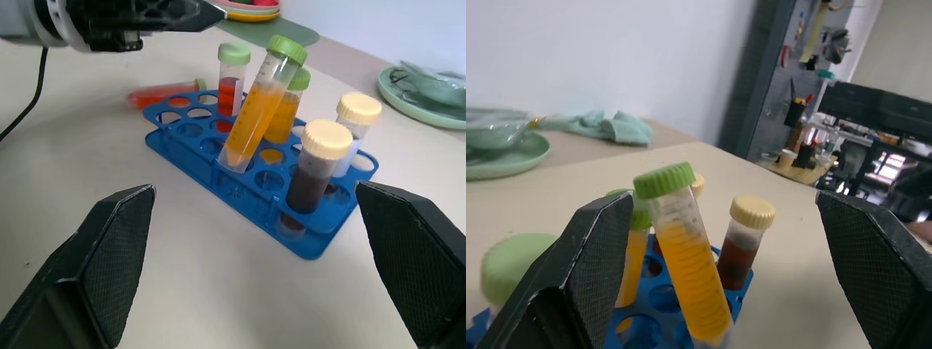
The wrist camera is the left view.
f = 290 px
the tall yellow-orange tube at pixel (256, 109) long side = 120 millimetres
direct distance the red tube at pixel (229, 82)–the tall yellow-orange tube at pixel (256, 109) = 82 millimetres
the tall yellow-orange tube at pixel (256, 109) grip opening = 27 millimetres
